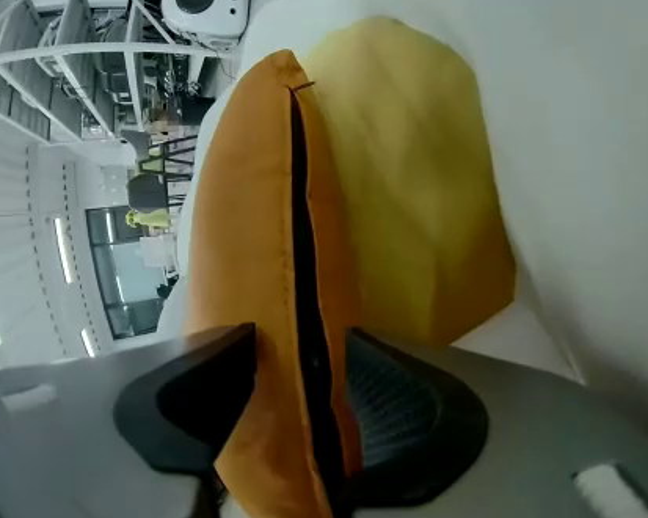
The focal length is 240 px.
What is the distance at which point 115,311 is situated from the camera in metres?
4.746

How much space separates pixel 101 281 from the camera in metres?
4.435

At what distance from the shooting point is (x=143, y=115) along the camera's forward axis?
1609 millimetres

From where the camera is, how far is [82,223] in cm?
379.5

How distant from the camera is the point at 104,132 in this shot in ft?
5.486

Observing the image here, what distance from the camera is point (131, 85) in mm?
1011

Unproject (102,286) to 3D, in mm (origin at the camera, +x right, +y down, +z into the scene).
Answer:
(-5311, 912, 4476)

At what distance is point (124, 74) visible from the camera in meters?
0.936

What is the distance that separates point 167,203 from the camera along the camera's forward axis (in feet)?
7.222

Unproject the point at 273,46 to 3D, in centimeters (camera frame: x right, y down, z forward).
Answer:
(-6.4, -28.3, 23.5)

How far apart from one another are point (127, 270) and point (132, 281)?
0.985ft

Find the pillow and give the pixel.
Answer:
(256,259)
